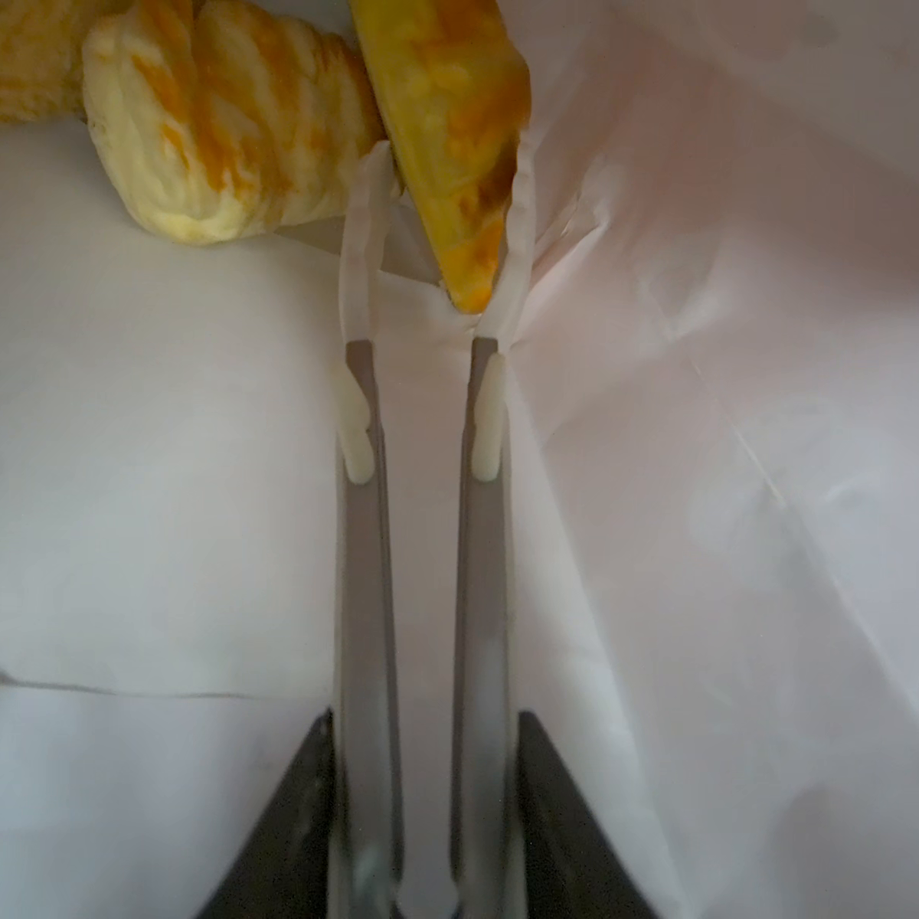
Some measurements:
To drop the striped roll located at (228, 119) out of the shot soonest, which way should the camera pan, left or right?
right
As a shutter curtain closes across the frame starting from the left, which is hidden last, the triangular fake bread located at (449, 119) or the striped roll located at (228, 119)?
the triangular fake bread
